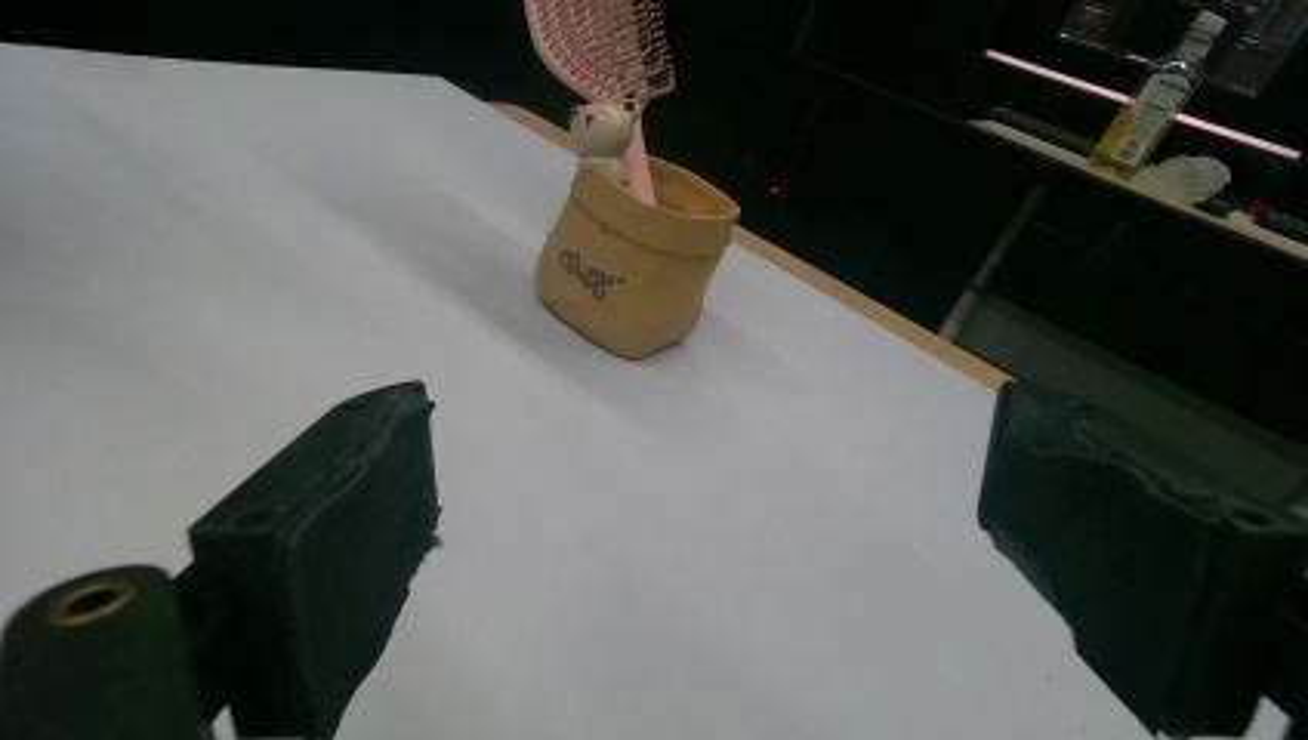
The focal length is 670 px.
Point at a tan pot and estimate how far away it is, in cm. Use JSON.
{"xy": [627, 260], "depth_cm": 29.8}
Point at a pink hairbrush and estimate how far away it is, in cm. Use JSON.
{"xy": [596, 38], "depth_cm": 31.8}
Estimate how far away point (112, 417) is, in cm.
20.6
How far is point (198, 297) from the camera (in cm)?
26.5
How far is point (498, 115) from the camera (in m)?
0.604
